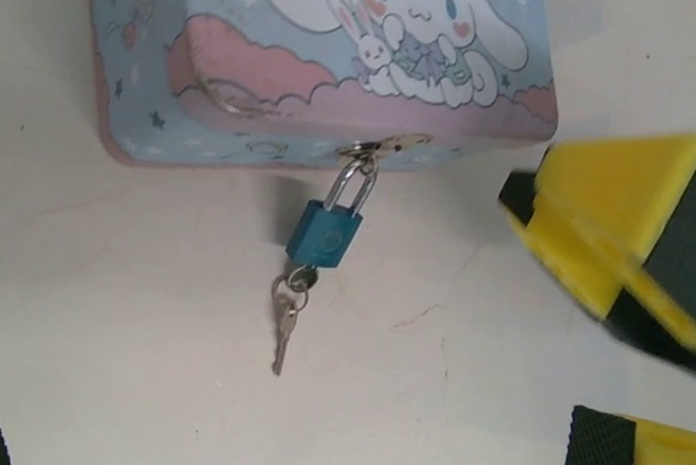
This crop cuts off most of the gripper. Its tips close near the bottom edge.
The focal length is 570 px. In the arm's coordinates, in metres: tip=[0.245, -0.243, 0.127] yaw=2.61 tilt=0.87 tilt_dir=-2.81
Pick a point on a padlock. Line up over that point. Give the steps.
Padlock: at (325, 228)
Where the gripper would land: (71, 392)
Gap right in the image ≈ 0.087 m
Gap up in the image ≈ 0.058 m
Image right, in the arm's axes = (cos(yaw), sin(yaw)) = (cos(2.61), sin(2.61)) = (-0.862, 0.507)
Image up, in the arm's axes = (-sin(yaw), cos(yaw)) = (-0.507, -0.862)
Move = gap right * image right + gap up * image up = 0.087 * (-0.862, 0.507) + 0.058 * (-0.507, -0.862) = (-0.104, -0.006) m
Goal = tip + move = (0.245, -0.243) + (-0.104, -0.006) = (0.141, -0.249) m
Length of the move = sqrt((-0.104)^2 + (-0.006)^2) = 0.104 m
Lined up before moving (within 0.02 m)? 0.104 >= 0.02, so no
